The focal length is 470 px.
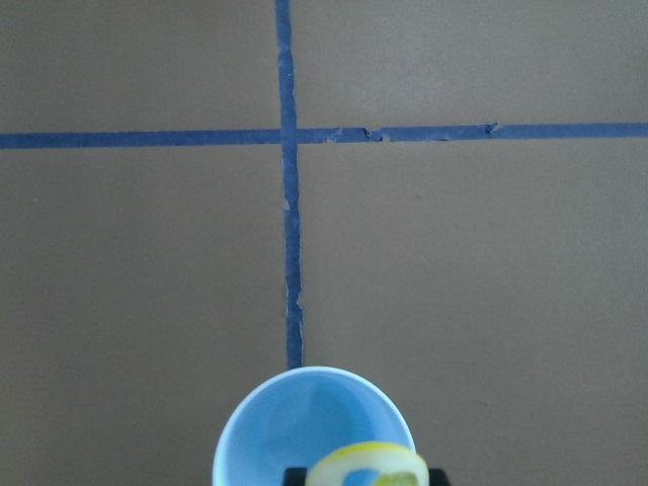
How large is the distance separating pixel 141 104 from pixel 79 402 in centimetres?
17.6

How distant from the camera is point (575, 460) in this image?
261mm

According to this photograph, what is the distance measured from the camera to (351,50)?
0.304 meters

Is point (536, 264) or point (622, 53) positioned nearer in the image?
point (536, 264)

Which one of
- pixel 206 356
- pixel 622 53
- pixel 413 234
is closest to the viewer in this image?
pixel 206 356

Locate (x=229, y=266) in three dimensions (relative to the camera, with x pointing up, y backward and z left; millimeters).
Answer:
(-15, -271, 56)

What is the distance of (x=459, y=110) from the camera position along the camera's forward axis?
0.983 ft

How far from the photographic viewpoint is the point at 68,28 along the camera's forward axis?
11.61 inches

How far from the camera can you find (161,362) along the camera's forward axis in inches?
10.17

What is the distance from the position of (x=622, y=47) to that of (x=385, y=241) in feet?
0.708

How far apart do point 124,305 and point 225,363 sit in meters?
0.066

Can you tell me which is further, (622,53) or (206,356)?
(622,53)

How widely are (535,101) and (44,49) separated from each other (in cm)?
31.4

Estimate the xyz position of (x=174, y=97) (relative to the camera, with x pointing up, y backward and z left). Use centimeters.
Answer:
(8.9, -29.0, 9.3)

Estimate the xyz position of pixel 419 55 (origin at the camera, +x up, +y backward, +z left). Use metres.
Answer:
(0.122, -0.306, -0.062)

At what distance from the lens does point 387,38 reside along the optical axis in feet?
1.007

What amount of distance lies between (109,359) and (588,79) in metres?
0.345

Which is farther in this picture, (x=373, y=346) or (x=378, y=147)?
(x=378, y=147)

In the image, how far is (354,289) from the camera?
0.273m

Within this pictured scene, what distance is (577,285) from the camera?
28.1cm

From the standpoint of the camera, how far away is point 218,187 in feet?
0.919

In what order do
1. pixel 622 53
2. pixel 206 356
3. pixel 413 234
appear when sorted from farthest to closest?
pixel 622 53 > pixel 413 234 > pixel 206 356

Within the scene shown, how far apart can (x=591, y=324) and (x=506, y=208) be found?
0.277ft
